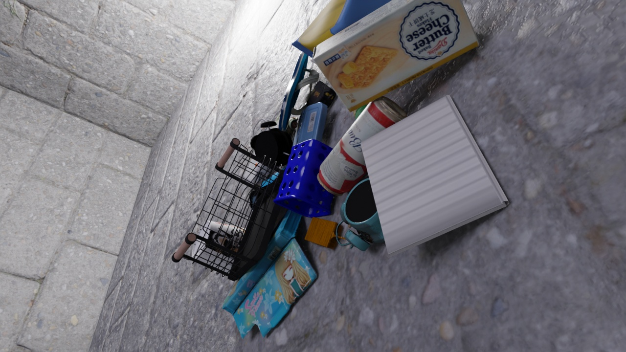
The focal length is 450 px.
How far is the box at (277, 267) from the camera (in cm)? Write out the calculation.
Edges: (300, 215), (229, 311)
True size ≈ 22.2 cm
Size in the image = √((300 - 229)² + (311 - 215)²) = 119 px
Depth = focal length · true size / size in the image = 450 · 22.2 / 119 = 83.9 cm
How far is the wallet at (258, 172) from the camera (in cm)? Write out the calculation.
Edges: (243, 162), (263, 181)
True size ≈ 7.0 cm
Size in the image = √((263 - 243)² + (181 - 162)²) = 28 px
Depth = focal length · true size / size in the image = 450 · 7.0 / 28 = 112.5 cm
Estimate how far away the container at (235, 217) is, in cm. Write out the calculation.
Edges: (236, 137), (175, 262)
True size ≈ 26.9 cm
Size in the image = √((236 - 175)² + (262 - 137)²) = 139 px
Depth = focal length · true size / size in the image = 450 · 26.9 / 139 = 87.1 cm
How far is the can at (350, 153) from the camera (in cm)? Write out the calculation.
Edges: (395, 102), (326, 190)
True size ≈ 17.8 cm
Size in the image = √((395 - 326)² + (190 - 102)²) = 112 px
Depth = focal length · true size / size in the image = 450 · 17.8 / 112 = 71.5 cm
